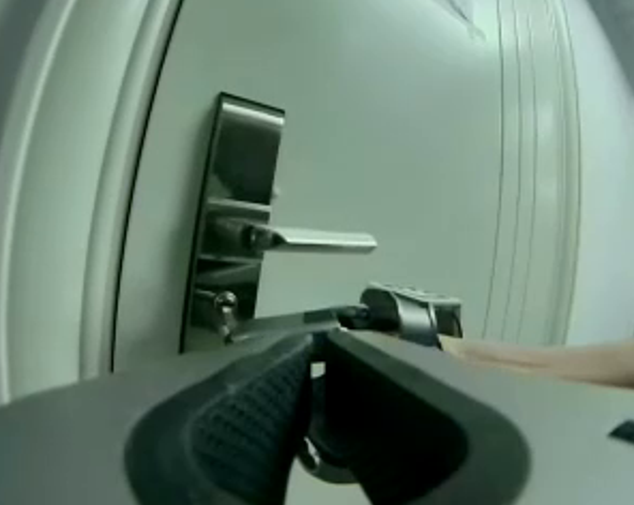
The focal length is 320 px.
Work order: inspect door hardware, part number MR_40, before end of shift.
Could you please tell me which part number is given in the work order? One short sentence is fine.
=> The part number given is MR_40.
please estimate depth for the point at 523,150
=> around 56cm
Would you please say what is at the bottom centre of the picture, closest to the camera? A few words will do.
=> Dark gripper jaws
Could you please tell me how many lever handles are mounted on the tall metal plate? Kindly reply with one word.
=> One
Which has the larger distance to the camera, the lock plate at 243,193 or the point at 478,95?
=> the point at 478,95
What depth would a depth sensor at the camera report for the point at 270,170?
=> around 30cm
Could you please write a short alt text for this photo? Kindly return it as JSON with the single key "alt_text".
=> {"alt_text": "Wrist-camera view of a pale door with a shiny metal handle and lock, with dark gripper jaws in the foreground."}
